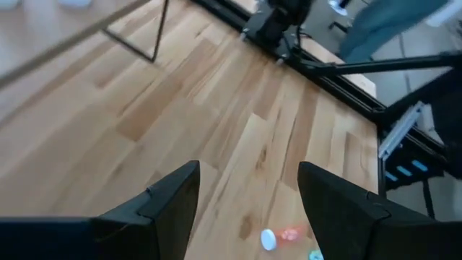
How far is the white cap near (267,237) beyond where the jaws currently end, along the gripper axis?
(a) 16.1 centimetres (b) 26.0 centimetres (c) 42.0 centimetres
(a) 16.1 centimetres

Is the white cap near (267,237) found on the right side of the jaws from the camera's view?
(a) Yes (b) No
(a) Yes

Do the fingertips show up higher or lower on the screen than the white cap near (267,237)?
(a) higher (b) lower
(a) higher

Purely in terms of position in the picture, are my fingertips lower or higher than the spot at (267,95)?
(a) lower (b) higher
(a) lower

